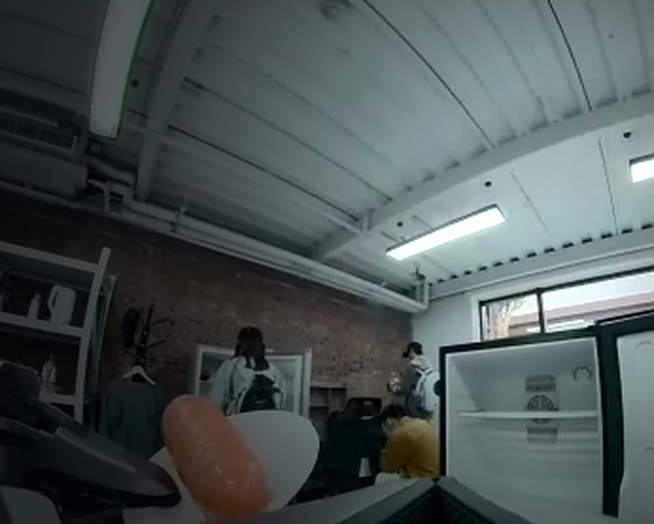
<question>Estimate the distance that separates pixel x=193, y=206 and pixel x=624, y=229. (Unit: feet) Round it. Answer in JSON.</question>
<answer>{"result_ft": 15}</answer>
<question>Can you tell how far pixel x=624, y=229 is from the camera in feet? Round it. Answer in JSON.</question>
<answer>{"result_ft": 7}</answer>
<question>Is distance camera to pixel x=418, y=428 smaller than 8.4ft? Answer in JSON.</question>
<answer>{"result": true}</answer>
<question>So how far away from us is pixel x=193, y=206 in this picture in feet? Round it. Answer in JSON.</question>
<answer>{"result_ft": 10}</answer>
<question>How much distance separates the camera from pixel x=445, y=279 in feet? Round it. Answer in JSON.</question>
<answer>{"result_ft": 13}</answer>
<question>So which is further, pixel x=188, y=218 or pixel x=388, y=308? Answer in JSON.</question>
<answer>{"result": "pixel x=388, y=308"}</answer>
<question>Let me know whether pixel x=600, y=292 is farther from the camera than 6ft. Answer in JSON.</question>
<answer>{"result": true}</answer>
